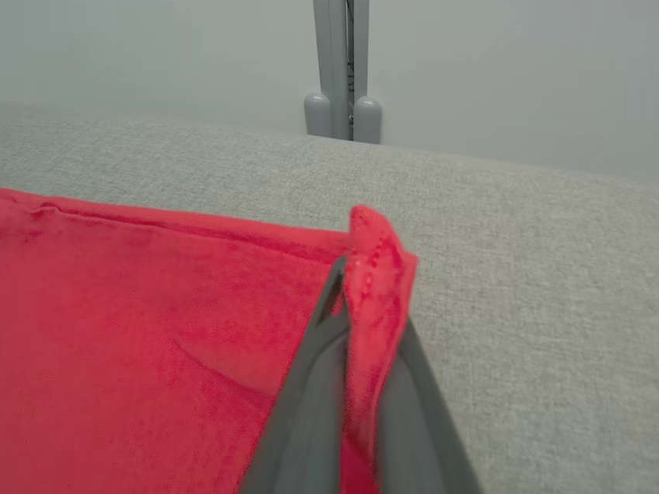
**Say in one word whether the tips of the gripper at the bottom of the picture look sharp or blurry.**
Blurry

**Let me know whether point (595, 452) is farther from the camera than 0.3 m. Write 1 for yes and 0 for no.**
0

**I need to know: is point (6, 369) over 0.24 m from the camera? Write 1 for yes and 0 for no.**
0

**Depth of the point at (339, 56) from the viewer? Use a full sentence.**
The range from the camera to the point at (339, 56) is 0.475 m.

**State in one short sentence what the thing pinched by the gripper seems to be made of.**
It seems to be made of soft fabric.

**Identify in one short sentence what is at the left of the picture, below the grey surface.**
It is a piece of red cloth.

